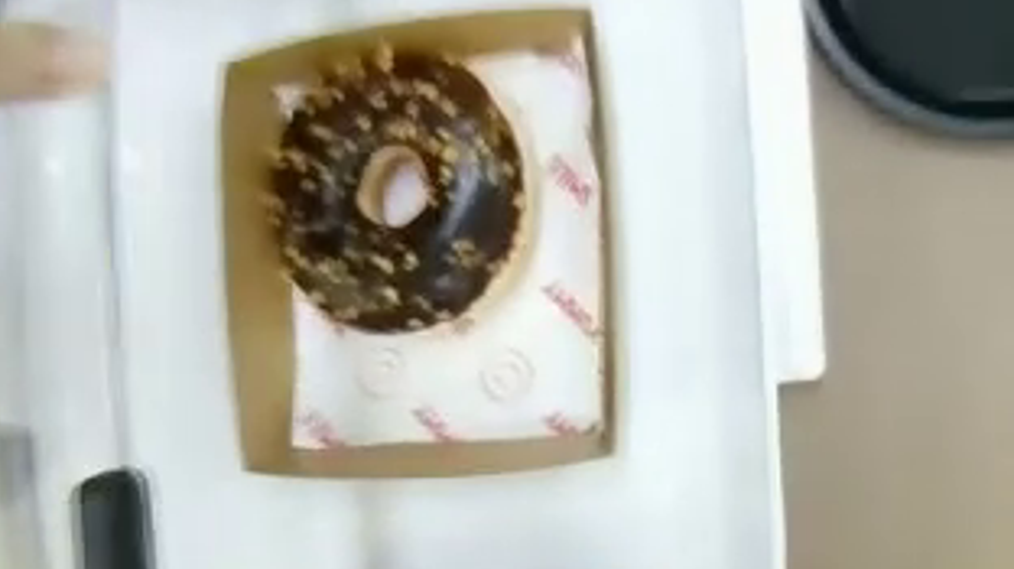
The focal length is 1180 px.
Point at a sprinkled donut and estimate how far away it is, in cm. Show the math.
Location: (394, 108)
Edge pixels: (398, 50), (398, 333)
Size in the image = 333 - 50 = 283 px
Actual size ~ 9.4 cm
Depth = focal length * actual size / size in the image = 1180 * 9.4 / 283 = 39.2 cm
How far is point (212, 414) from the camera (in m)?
0.422
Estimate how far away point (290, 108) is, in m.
0.389
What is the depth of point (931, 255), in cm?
37.8
